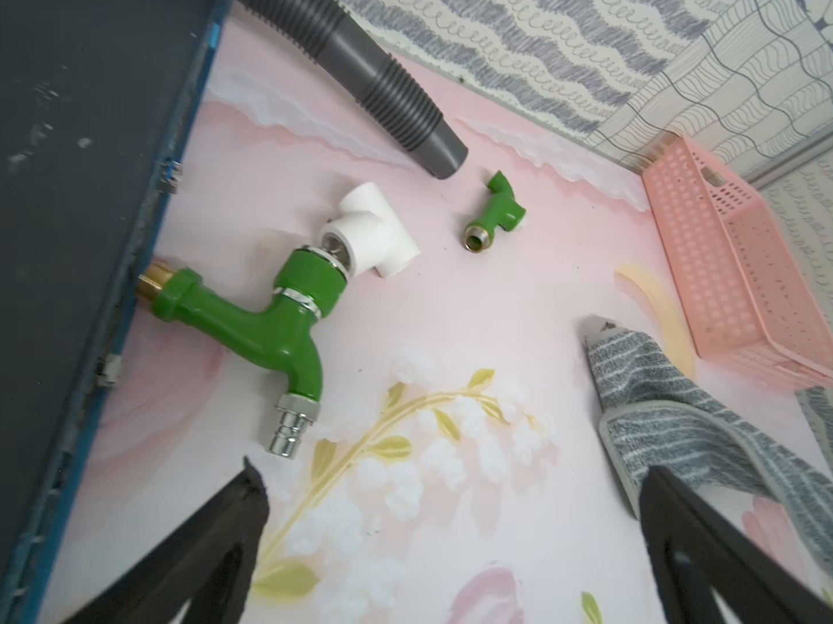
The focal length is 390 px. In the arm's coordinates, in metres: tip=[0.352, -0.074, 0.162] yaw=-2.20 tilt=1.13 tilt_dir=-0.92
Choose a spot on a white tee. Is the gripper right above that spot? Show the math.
White tee: at (371, 234)
Going straight down, the gripper lands at: (302, 518)
Offset right in the picture ~ 0.005 m
Offset up in the picture ~ 0.155 m
Picture right, in the arm's axes = (cos(yaw), sin(yaw)) = (cos(-2.20), sin(-2.20)) = (-0.589, -0.808)
Picture up, in the arm's axes = (-sin(yaw), cos(yaw)) = (0.808, -0.589)
Move = offset right * picture right + offset up * picture up = 0.005 * (-0.589, -0.808) + 0.155 * (0.808, -0.589) = (0.122, -0.095) m
Goal = tip + move = (0.352, -0.074) + (0.122, -0.095) = (0.474, -0.169) m
Length of the move = sqrt(0.122**2 + (-0.095)**2) = 0.155 m
Lined up (within 0.02 m)? 0.155 >= 0.02, so no
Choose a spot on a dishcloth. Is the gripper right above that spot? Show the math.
Dishcloth: at (686, 422)
Going straight down, the gripper lands at: (302, 518)
Offset right in the picture ~ 0.305 m
Offset up in the picture ~ 0.071 m
Picture right, in the arm's axes = (cos(yaw), sin(yaw)) = (cos(-2.20), sin(-2.20)) = (-0.589, -0.808)
Picture up, in the arm's axes = (-sin(yaw), cos(yaw)) = (0.808, -0.589)
Move = offset right * picture right + offset up * picture up = 0.305 * (-0.589, -0.808) + 0.071 * (0.808, -0.589) = (-0.122, -0.288) m
Goal = tip + move = (0.352, -0.074) + (-0.122, -0.288) = (0.230, -0.362) m
Length of the move = sqrt((-0.122)**2 + (-0.288)**2) = 0.313 m
Lined up (within 0.02 m)? 0.313 >= 0.02, so no
